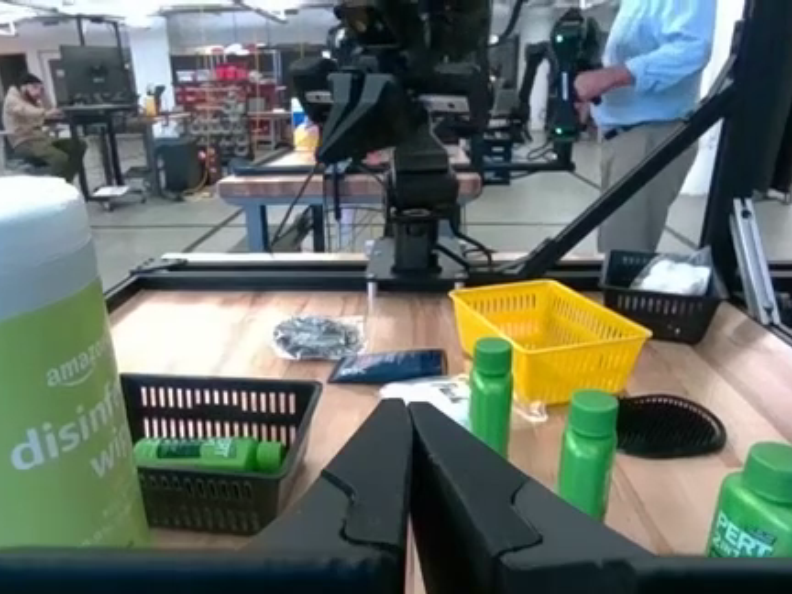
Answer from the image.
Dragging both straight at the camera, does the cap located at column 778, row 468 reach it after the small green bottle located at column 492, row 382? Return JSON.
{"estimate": "no"}
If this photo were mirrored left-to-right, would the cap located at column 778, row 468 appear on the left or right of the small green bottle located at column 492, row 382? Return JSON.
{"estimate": "left"}
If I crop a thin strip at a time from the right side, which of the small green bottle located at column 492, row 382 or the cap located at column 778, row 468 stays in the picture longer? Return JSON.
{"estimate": "the small green bottle"}
